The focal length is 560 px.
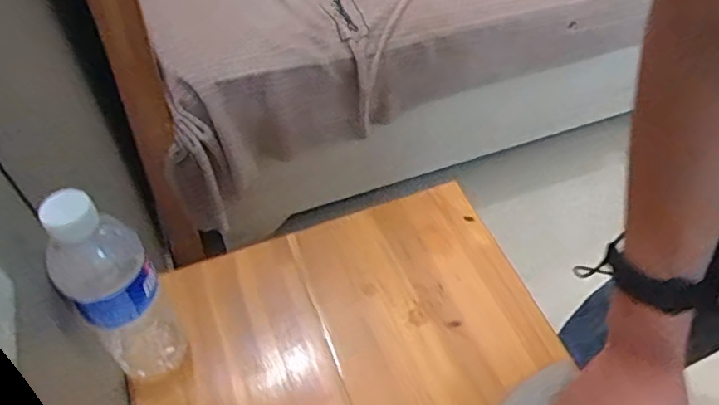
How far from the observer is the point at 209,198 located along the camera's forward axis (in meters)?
1.027

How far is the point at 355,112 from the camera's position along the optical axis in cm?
102.1

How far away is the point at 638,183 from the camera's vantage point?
0.397m

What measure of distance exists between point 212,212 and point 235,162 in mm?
113

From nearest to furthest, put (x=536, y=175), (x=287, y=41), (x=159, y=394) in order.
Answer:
(x=159, y=394)
(x=287, y=41)
(x=536, y=175)

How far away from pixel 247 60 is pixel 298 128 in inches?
6.35

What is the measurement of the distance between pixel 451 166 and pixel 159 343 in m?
0.953

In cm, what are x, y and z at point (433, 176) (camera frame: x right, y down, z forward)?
(18.1, -6.4, 137.4)

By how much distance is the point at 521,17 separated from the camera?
106.5 cm

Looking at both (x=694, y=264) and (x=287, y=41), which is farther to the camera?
(x=287, y=41)

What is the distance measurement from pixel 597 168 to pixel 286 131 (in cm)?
88.1

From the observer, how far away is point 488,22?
103.8cm

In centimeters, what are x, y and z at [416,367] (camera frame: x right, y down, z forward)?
(5.5, 16.0, 54.7)

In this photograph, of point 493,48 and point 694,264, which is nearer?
point 694,264

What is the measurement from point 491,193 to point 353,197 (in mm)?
368

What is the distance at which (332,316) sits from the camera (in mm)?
573

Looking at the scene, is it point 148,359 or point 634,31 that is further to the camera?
point 634,31

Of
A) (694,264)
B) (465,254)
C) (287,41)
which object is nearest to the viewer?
(694,264)

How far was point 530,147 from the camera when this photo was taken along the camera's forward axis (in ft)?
4.760

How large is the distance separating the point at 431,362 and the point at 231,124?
56.1 centimetres

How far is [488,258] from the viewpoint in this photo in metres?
0.626

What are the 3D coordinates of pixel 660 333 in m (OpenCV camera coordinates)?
(0.217, 0.094, 0.406)

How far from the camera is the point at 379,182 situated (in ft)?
4.308
